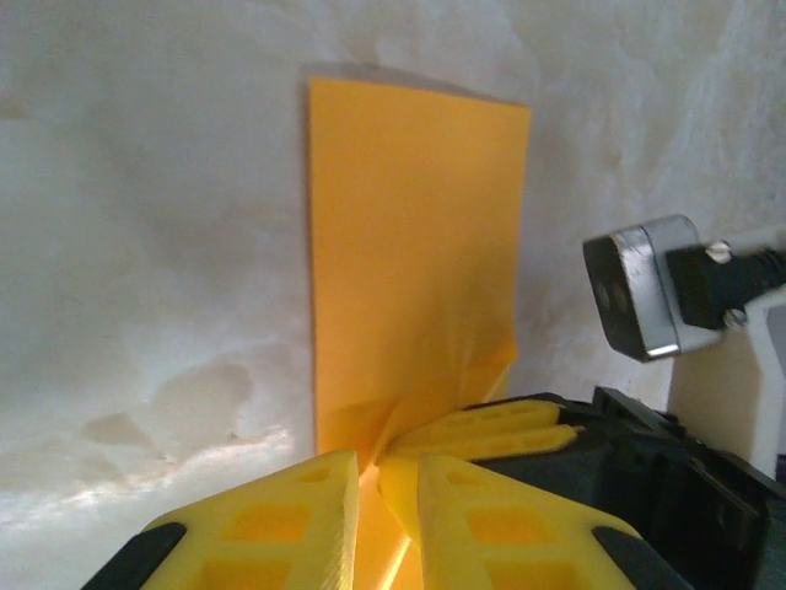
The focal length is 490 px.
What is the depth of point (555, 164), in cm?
20.3
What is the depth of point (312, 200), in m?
0.133
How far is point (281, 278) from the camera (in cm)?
13.2
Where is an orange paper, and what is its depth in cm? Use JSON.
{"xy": [419, 169], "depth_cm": 15.5}
